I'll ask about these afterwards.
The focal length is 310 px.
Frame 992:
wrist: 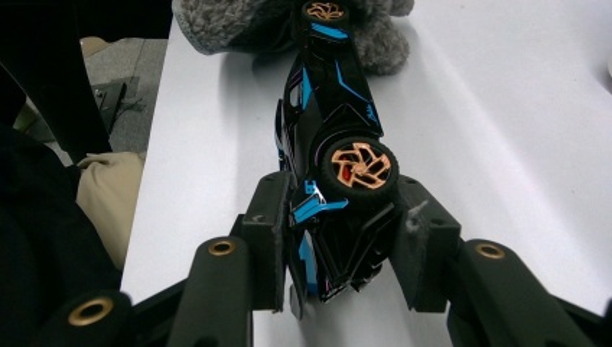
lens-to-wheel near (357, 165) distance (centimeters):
7.8
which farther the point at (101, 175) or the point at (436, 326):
point at (101, 175)
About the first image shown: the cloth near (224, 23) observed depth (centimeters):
17.1
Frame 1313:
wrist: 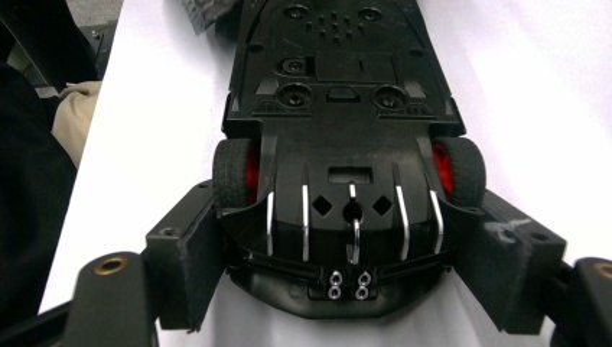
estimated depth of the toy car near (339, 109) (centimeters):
7.9
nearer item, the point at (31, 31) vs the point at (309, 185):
point at (309, 185)
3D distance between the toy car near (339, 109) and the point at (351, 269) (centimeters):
3.9
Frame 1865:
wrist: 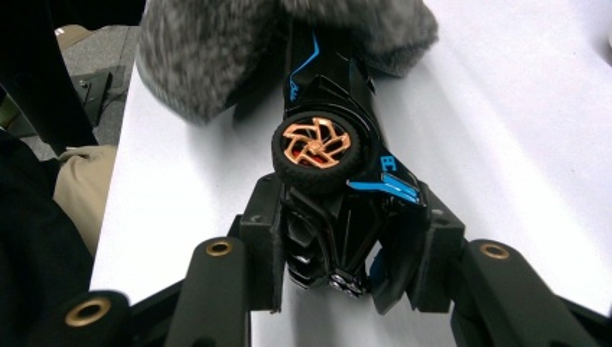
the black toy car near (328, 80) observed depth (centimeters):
9.6
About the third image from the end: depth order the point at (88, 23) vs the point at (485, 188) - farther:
point at (88, 23)
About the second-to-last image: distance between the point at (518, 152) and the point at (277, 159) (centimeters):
10.0
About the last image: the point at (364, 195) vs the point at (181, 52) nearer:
point at (364, 195)
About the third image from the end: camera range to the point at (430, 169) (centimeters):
16.8
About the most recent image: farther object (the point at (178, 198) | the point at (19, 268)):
point at (19, 268)
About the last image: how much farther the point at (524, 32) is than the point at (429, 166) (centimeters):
6.0
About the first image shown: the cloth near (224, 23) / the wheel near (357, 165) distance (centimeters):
13.5
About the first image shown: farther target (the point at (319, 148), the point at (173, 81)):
point at (173, 81)
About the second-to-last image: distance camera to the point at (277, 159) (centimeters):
7.1
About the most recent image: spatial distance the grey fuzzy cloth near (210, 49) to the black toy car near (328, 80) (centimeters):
6.7
